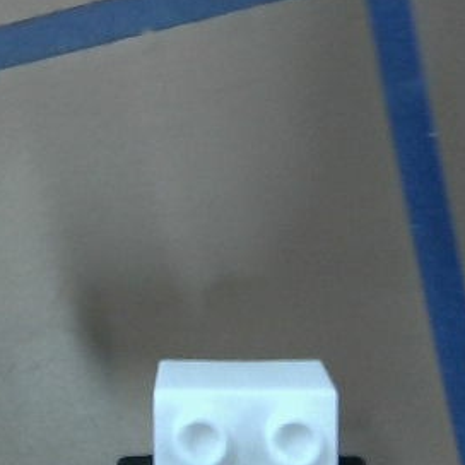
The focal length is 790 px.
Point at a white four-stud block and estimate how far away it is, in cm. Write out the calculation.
Position in the image: (245, 431)
Edge pixels: (154, 463), (337, 463)
Size in the image = 337 - 154 = 183 px
Real size ≈ 3.2 cm
Depth = focal length × real size / size in the image = 790 × 3.2 / 183 = 13.8 cm
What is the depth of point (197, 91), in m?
0.19
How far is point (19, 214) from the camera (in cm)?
19.4
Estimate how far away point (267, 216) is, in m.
0.19
